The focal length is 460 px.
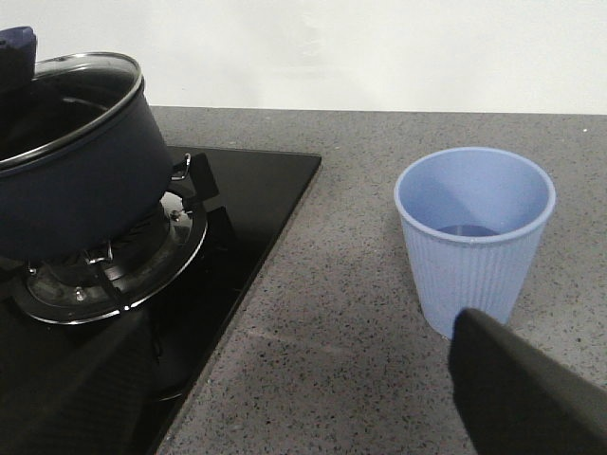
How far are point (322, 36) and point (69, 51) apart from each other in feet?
1.239

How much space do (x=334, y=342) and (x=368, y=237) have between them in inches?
4.16

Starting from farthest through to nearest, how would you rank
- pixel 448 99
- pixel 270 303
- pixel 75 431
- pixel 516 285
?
pixel 448 99, pixel 270 303, pixel 516 285, pixel 75 431

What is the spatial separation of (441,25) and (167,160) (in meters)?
0.301

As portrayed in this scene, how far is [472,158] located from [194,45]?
42.1cm

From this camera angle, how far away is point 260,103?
0.608 metres

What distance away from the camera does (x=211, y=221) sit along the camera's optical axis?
1.454 ft

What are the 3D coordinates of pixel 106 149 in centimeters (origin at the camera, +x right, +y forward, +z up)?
(-13.6, 31.7, 4.6)

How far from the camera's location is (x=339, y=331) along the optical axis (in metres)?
0.329

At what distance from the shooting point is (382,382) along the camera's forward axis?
29.5 cm

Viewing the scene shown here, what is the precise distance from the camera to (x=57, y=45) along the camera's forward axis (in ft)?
2.151

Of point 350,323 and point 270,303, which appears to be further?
point 270,303

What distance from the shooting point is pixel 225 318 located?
34.9cm

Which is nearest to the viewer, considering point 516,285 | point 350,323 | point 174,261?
point 516,285

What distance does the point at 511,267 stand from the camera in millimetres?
245

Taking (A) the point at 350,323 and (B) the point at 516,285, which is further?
(A) the point at 350,323

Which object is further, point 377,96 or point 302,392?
point 377,96

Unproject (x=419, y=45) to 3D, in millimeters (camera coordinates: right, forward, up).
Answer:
(118, 489, 180)

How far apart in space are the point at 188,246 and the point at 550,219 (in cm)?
30.2

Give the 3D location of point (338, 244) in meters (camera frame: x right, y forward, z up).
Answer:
(0.026, 0.396, -0.023)

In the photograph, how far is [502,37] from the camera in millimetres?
458

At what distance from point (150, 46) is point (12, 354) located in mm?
405

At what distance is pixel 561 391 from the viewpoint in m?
0.074
